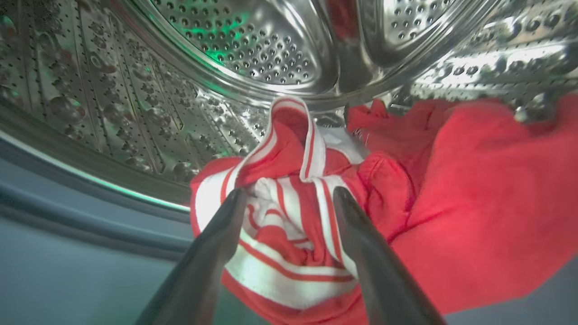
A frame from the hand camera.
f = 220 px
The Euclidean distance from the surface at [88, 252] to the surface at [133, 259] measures 22mm.
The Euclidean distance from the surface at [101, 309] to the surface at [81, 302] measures 10mm.
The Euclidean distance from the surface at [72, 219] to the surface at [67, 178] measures 28mm.
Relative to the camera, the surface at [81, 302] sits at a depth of 101mm.
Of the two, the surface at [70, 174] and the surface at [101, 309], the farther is the surface at [70, 174].
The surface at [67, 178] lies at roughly 127mm from the camera.
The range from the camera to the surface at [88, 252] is 113mm.
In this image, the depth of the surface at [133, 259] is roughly 124mm.
